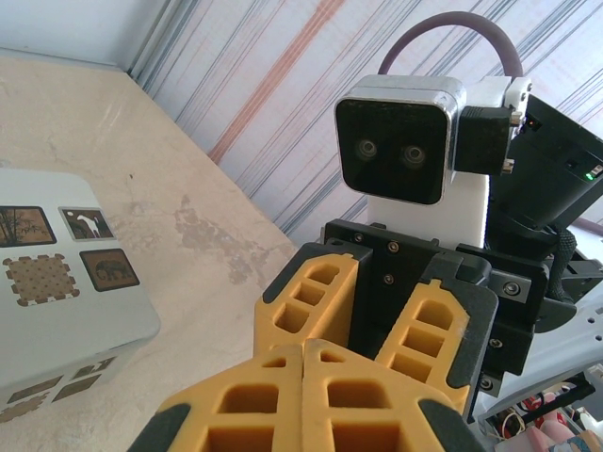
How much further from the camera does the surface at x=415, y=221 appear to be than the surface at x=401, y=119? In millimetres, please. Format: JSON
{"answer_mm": 44}
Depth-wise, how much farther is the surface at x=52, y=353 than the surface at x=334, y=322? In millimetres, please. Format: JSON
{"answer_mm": 104}
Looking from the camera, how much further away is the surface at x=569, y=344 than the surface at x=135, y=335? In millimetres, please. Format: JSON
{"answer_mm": 91}
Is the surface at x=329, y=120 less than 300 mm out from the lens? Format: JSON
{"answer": false}
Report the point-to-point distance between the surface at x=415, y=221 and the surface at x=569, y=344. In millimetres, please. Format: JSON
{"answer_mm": 327}
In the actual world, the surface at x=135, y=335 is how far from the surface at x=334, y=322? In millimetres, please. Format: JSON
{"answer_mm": 208}
